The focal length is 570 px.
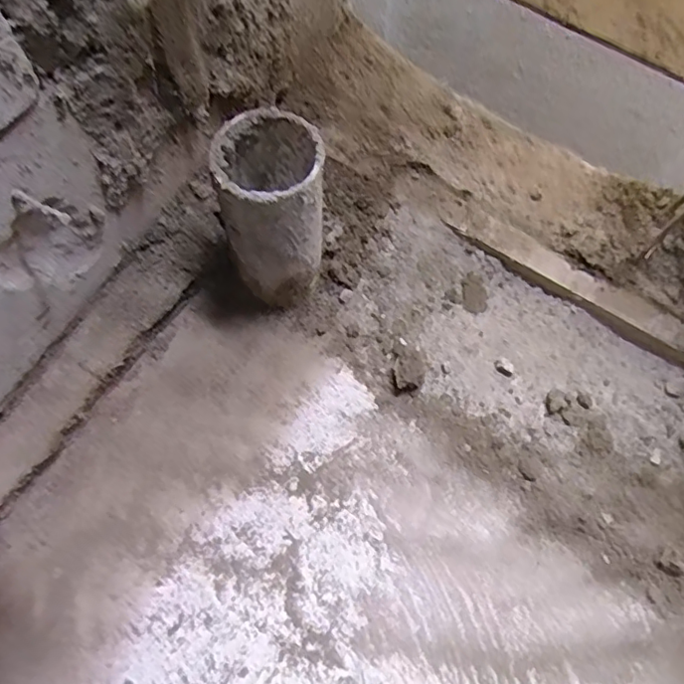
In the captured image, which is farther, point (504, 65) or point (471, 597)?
point (504, 65)

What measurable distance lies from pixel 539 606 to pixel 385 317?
1.037ft

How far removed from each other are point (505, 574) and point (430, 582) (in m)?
0.071

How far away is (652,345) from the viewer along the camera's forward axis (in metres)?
0.597

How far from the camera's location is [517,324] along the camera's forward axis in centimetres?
61.8

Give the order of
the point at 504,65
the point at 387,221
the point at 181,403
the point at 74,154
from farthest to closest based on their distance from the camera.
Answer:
the point at 504,65
the point at 387,221
the point at 181,403
the point at 74,154

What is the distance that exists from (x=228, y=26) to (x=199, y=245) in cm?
20.1

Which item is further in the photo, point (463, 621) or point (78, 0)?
point (463, 621)

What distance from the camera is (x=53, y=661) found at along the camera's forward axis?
0.490 metres

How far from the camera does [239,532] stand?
1.766 ft

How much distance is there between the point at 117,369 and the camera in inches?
21.73

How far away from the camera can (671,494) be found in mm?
554

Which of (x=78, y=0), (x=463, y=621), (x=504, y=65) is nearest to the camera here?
(x=78, y=0)

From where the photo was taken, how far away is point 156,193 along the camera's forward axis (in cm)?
53.7

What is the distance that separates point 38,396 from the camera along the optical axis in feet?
1.739

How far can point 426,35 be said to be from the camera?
1.726 m

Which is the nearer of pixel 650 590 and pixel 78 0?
pixel 78 0

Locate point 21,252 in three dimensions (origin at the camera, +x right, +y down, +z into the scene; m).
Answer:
(-0.243, -0.068, 0.429)

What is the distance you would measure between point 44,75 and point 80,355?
26.9cm

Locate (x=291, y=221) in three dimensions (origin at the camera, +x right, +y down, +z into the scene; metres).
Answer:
(-0.041, -0.100, 0.467)

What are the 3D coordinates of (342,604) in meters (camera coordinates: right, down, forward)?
(0.000, 0.242, 0.520)

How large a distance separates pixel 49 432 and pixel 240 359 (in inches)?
7.41

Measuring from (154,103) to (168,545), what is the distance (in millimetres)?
388
